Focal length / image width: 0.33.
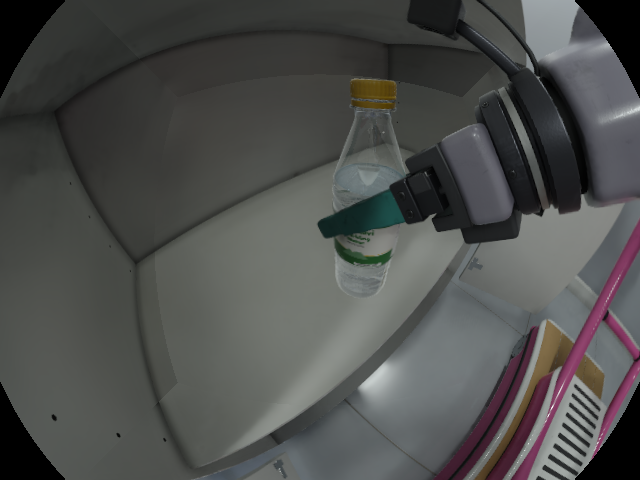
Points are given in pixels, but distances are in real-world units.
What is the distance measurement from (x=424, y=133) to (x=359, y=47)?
298 mm

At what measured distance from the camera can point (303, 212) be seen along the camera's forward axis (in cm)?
37.0

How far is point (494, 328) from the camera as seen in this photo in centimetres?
55.2

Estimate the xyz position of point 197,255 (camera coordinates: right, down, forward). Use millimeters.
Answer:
(-205, 26, 311)

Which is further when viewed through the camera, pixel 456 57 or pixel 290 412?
pixel 456 57

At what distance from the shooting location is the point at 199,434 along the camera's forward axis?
0.124m

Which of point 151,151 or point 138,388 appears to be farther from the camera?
point 151,151

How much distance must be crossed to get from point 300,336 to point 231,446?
0.147 metres

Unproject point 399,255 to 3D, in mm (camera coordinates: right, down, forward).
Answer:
(112, 22, 283)

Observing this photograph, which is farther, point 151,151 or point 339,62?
point 339,62

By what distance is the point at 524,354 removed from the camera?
0.351m

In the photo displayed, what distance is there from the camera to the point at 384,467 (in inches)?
12.18

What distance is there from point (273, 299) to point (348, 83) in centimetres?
50.0

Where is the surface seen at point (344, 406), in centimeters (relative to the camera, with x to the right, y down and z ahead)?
(7.0, 47.5, 46.7)

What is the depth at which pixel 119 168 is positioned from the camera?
21.5cm

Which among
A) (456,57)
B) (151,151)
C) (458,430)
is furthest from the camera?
(458,430)

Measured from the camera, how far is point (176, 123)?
0.817ft

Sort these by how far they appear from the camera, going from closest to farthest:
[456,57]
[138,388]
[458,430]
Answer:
[138,388]
[456,57]
[458,430]

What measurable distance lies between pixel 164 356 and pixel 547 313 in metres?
1.291

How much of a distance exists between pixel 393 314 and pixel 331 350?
0.266ft

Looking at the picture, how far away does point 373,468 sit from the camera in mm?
312

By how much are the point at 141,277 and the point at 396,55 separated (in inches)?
31.67

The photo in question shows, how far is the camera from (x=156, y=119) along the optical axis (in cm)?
22.2
